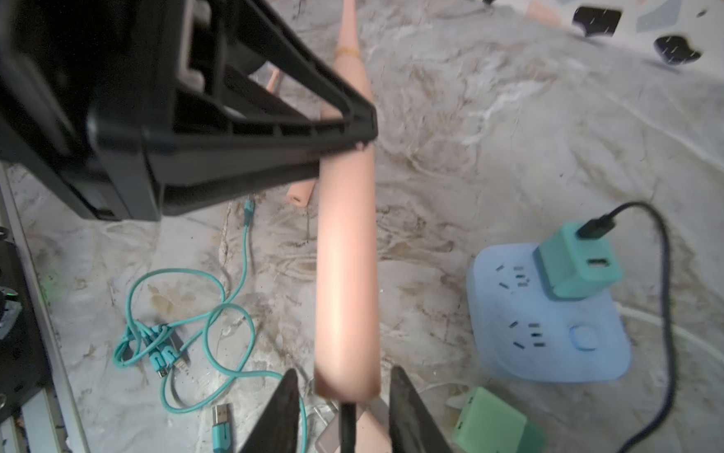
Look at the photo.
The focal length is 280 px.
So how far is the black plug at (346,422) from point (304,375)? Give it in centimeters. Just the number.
15.4

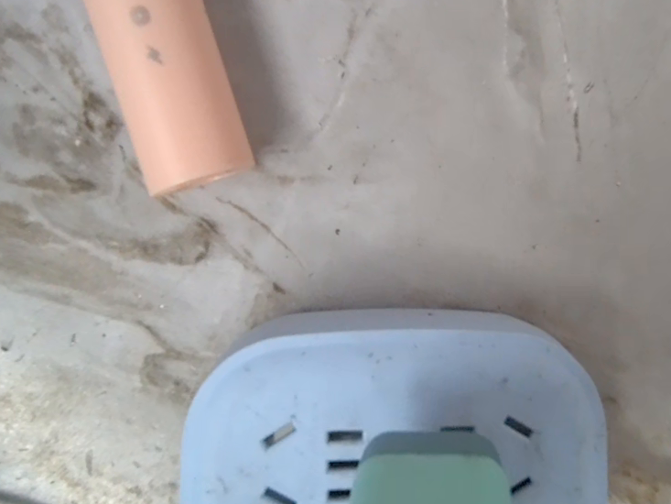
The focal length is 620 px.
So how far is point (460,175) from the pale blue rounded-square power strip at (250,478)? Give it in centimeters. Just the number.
8.5

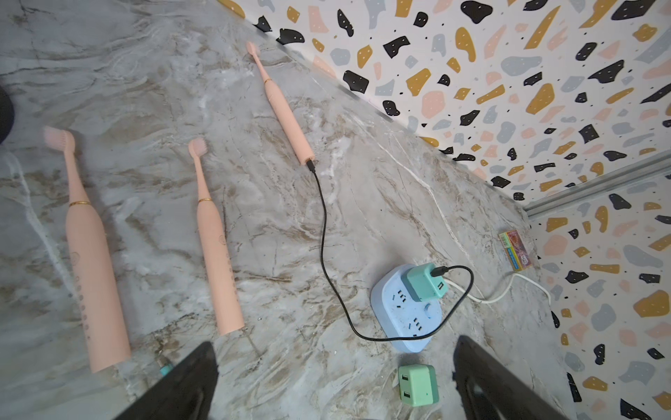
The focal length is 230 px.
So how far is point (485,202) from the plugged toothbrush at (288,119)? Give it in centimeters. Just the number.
52.9

